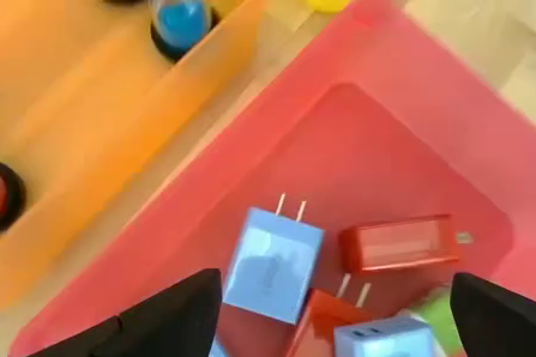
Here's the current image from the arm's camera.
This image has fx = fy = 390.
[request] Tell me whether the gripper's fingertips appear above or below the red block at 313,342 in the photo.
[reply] above
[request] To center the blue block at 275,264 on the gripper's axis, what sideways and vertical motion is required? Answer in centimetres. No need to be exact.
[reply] left 2 centimetres, down 4 centimetres
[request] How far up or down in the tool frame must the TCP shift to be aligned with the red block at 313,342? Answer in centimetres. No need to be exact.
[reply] down 8 centimetres
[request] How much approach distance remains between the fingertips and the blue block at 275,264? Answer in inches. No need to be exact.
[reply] 4 inches
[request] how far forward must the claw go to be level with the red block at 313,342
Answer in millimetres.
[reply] 78 millimetres
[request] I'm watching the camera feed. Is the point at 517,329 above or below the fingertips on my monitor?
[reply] below
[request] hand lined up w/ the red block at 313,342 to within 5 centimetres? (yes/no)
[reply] no
